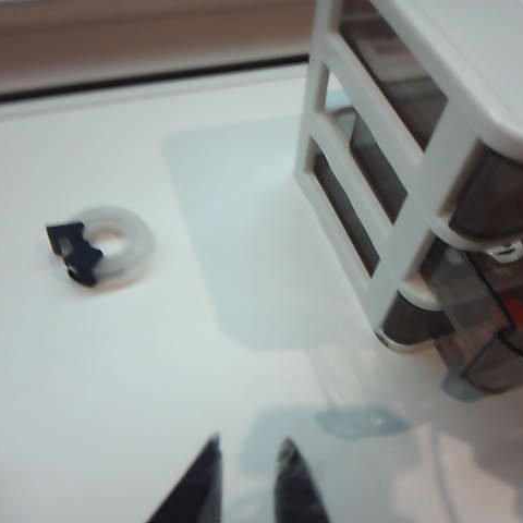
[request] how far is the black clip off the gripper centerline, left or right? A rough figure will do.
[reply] left: 12 centimeters
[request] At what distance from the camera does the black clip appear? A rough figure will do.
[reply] 28 centimeters
